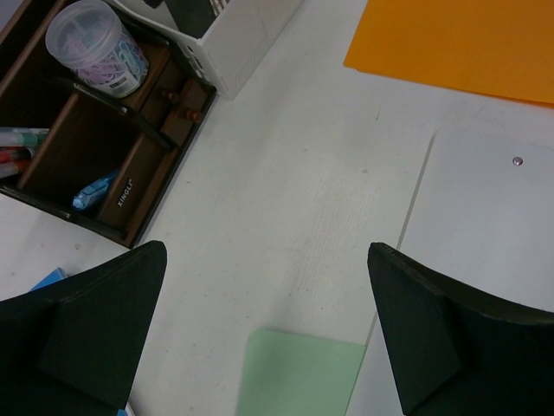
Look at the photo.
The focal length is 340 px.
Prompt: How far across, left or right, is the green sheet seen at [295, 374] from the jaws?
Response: right 2.0 cm

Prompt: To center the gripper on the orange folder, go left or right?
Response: right

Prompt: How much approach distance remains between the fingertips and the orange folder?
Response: 26.6 cm

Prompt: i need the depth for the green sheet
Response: 28.7 cm

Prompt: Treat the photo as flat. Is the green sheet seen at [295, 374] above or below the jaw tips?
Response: below

